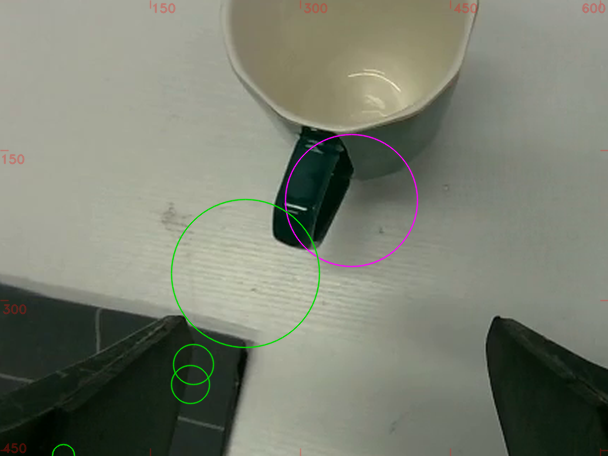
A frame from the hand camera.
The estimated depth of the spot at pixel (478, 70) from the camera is 28.7 centimetres.
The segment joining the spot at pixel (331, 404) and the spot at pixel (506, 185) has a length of 13.8 centimetres.
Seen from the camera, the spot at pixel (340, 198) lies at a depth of 21.6 centimetres.
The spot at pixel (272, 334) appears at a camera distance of 27.8 centimetres.
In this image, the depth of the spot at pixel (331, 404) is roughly 26.8 centimetres.
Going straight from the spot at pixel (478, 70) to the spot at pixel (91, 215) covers 21.5 centimetres.
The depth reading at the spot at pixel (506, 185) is 27.4 centimetres.
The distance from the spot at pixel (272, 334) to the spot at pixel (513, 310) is 11.9 centimetres.
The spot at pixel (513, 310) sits 26.4 centimetres from the camera.
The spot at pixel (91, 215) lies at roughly 30.1 centimetres from the camera.
